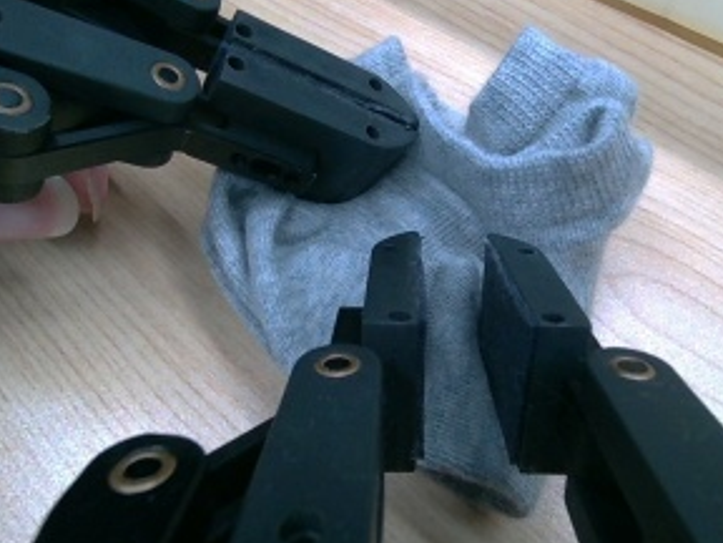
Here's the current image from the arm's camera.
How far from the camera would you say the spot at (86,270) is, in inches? about 5.2 inches
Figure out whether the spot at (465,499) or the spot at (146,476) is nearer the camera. the spot at (146,476)
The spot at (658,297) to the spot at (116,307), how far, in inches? about 4.7 inches
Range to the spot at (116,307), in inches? about 5.0 inches
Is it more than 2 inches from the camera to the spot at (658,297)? yes
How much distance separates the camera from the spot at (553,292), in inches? about 2.8 inches
